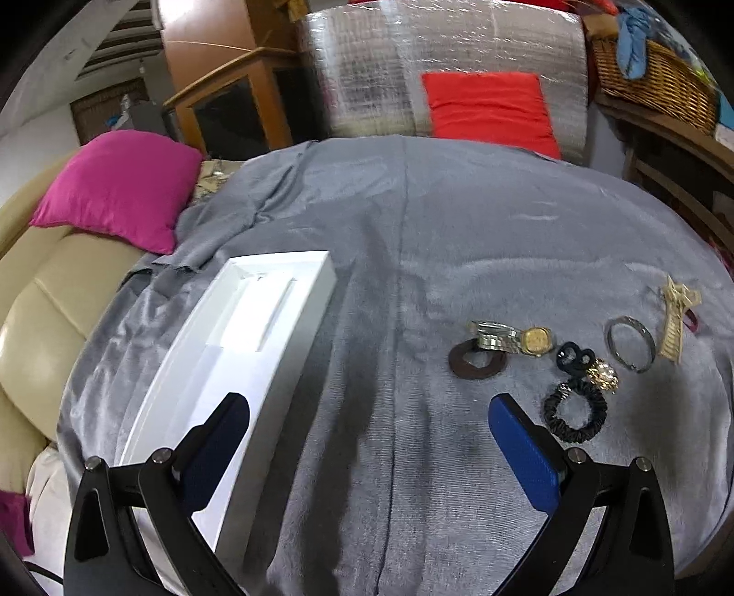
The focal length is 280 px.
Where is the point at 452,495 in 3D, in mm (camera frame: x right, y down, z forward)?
(55, 116, 147)

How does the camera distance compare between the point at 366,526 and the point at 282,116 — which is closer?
the point at 366,526

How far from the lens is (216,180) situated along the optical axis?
1.857 feet

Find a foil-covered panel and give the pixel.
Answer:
(376, 69)

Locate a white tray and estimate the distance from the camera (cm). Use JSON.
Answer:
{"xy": [257, 348], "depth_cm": 25.9}

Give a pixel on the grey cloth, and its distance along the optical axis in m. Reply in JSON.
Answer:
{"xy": [412, 239], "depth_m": 0.361}

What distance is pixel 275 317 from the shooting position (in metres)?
0.28

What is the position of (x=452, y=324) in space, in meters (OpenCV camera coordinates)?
(0.080, 0.009, 0.252)

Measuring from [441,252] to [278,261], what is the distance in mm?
192

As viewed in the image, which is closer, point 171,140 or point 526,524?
point 526,524

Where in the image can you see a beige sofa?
(31, 321)

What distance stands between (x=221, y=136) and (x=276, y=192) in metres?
0.55

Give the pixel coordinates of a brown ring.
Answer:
(476,361)

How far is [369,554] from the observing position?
0.13m

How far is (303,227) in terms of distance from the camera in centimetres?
43.7

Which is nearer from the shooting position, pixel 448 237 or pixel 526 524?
pixel 526 524

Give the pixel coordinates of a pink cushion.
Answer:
(119,188)

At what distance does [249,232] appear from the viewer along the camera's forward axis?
48.8 centimetres

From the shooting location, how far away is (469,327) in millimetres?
245

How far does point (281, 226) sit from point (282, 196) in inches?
4.60

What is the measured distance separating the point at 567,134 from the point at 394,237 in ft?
3.05

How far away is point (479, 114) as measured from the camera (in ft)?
2.06

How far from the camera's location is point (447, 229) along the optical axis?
363 millimetres
